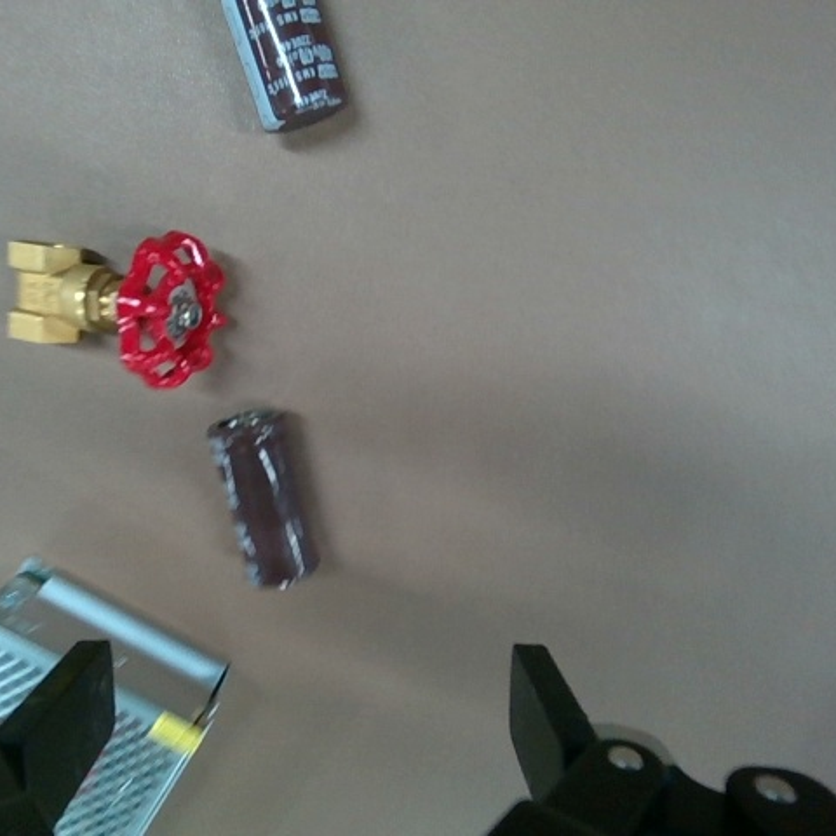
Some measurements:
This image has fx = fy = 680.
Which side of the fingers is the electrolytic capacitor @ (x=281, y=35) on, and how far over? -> 12mm left
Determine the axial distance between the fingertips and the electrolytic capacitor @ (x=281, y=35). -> 53mm
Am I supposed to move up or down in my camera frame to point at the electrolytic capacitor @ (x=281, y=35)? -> Up
